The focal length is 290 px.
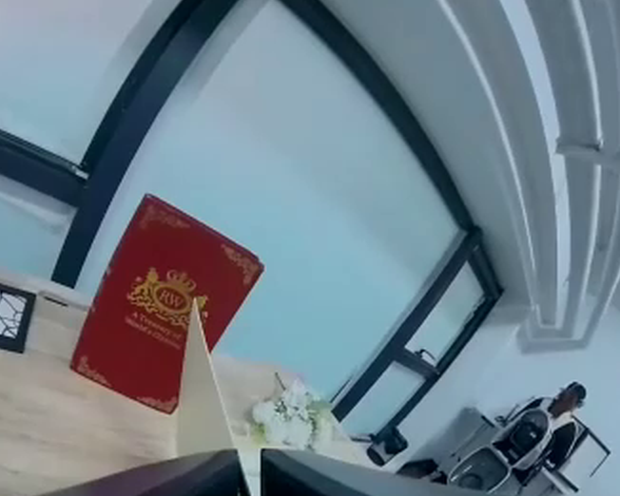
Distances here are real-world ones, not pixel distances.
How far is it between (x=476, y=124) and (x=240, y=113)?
85.1 cm

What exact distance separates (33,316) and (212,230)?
340 millimetres

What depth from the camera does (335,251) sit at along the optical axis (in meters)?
1.259

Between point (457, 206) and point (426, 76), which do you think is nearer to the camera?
point (426, 76)

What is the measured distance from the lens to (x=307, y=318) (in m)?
1.302

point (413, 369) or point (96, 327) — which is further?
point (413, 369)

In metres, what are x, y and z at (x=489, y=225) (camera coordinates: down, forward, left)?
(-0.159, 1.589, -1.012)

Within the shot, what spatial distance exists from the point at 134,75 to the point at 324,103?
2.063 feet

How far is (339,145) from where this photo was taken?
43.83 inches

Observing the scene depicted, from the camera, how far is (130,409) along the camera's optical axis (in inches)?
11.91

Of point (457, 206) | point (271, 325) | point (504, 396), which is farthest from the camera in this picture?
point (504, 396)

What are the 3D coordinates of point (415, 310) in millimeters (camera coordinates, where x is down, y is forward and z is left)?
(355, 1701, -640)

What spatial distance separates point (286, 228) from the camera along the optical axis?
43.12 inches

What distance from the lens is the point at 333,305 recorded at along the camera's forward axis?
53.78 inches

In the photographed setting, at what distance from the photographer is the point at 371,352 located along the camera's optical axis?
1685mm

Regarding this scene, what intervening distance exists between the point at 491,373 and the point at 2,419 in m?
2.953

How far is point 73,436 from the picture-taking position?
207mm

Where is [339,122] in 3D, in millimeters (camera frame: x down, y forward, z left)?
(-466, 1084, -117)

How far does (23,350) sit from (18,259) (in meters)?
0.599

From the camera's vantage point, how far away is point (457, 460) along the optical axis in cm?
219.8

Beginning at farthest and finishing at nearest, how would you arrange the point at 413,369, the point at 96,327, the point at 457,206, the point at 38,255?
the point at 413,369, the point at 457,206, the point at 38,255, the point at 96,327

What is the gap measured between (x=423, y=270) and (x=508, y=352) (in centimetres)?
147.0

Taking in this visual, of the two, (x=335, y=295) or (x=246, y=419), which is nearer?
(x=246, y=419)
